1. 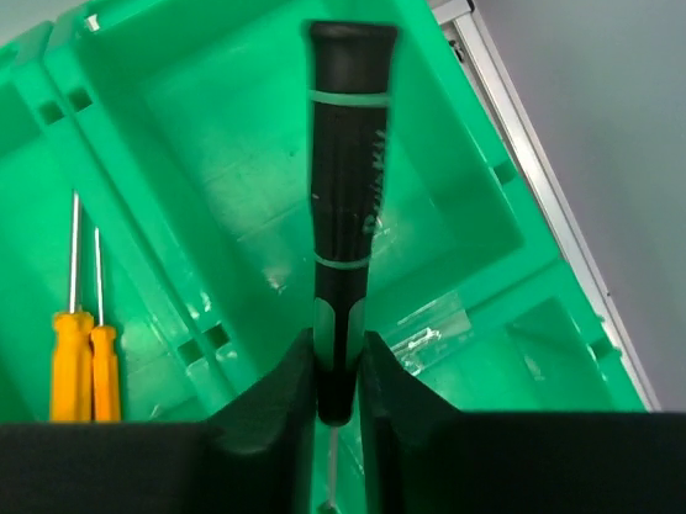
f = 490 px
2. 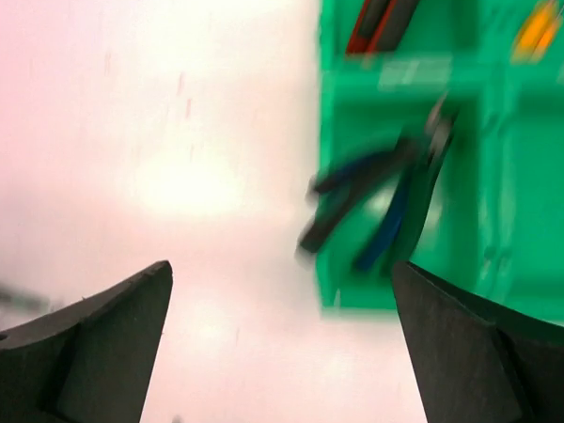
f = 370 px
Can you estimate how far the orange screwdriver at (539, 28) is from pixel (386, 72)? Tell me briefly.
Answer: ~15.5 centimetres
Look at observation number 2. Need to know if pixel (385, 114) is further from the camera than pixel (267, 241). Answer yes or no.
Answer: No.
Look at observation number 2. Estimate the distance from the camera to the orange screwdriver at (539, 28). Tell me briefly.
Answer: Looks like 30.2 centimetres.
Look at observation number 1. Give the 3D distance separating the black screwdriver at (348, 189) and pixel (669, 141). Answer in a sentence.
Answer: It's about 18.8 centimetres.
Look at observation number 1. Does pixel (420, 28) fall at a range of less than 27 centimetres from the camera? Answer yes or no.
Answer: Yes.
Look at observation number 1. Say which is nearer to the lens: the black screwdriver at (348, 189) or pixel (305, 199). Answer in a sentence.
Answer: The black screwdriver at (348, 189) is in front.
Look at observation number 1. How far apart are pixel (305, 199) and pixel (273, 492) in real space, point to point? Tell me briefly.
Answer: Somewhere around 19.2 centimetres.
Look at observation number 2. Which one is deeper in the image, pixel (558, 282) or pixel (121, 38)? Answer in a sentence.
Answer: The farther one is pixel (121, 38).
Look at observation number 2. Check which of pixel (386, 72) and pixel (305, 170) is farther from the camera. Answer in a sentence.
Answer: My answer is pixel (305, 170).
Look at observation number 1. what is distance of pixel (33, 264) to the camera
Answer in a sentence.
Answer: The camera is 22.8 centimetres from pixel (33, 264).
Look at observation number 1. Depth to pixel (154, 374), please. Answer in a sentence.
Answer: I'd say 23.3 centimetres.
